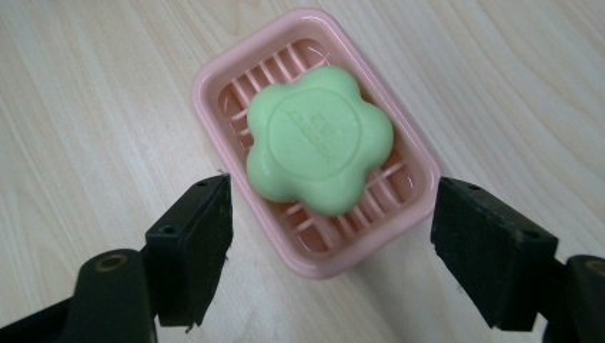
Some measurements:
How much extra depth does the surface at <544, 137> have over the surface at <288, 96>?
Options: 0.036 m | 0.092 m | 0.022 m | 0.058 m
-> 0.036 m
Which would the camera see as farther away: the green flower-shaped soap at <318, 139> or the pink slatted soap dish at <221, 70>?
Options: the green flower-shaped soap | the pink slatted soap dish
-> the pink slatted soap dish
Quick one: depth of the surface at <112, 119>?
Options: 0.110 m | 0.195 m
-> 0.195 m
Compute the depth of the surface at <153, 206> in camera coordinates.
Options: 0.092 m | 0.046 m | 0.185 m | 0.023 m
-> 0.185 m
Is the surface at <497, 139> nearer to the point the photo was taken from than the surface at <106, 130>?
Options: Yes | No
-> Yes
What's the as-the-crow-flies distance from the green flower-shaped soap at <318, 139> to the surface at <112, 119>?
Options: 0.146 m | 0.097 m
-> 0.146 m
